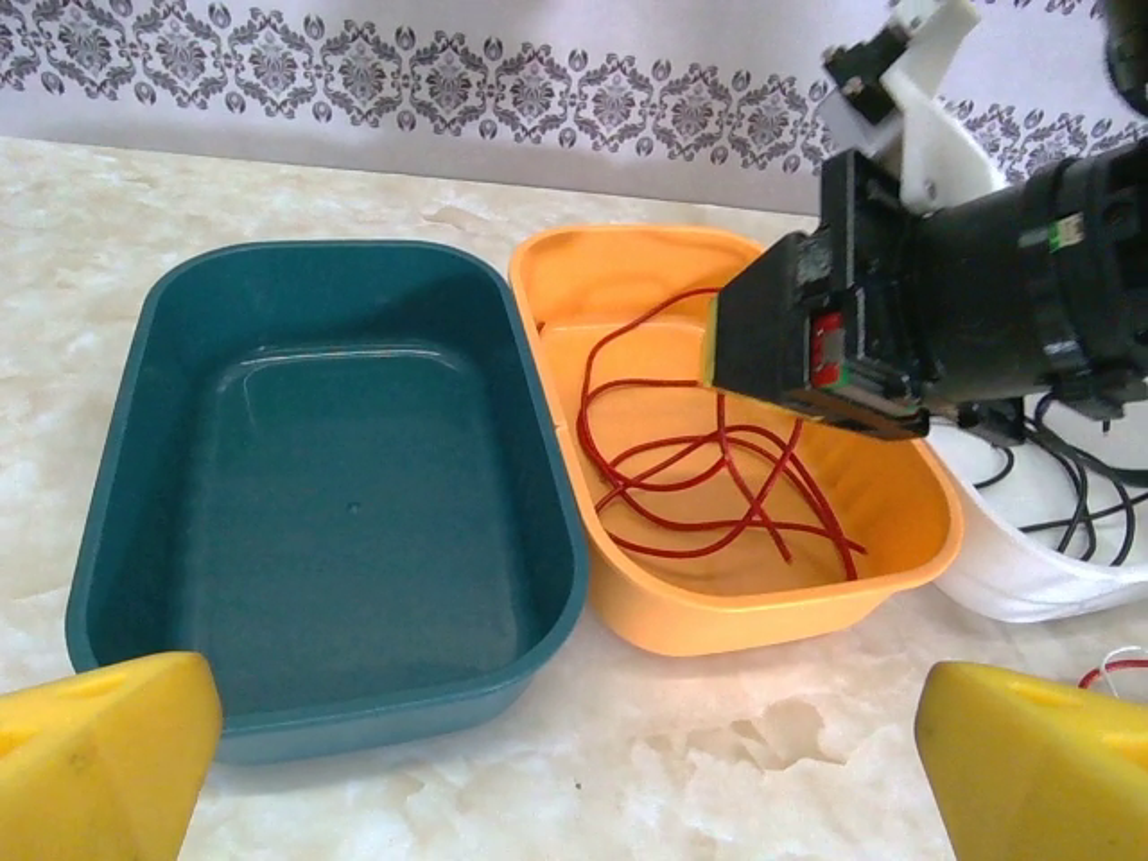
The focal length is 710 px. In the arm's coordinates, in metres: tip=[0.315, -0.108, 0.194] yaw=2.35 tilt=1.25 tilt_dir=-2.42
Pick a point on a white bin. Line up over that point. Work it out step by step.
White bin: pixel (1041, 578)
Spot straight below the gripper: below the image
Offset right in the image ≈ 0.219 m
Offset up in the image ≈ 0.122 m
Image right, in the arm's axes = (cos(yaw), sin(yaw)) = (cos(2.35), sin(2.35)) = (-0.703, 0.711)
Image up, in the arm's axes = (-sin(yaw), cos(yaw)) = (-0.711, -0.703)
Move = offset right × image right + offset up × image up = 0.219 × (-0.703, 0.711) + 0.122 × (-0.711, -0.703) = (-0.241, 0.070) m
Target = tip + move = (0.315, -0.108) + (-0.241, 0.070) = (0.074, -0.038) m
Length of the move = √((-0.241)² + 0.070²) = 0.251 m
Lined up before moving (within 0.02 m)? 0.251 ≥ 0.02, so no
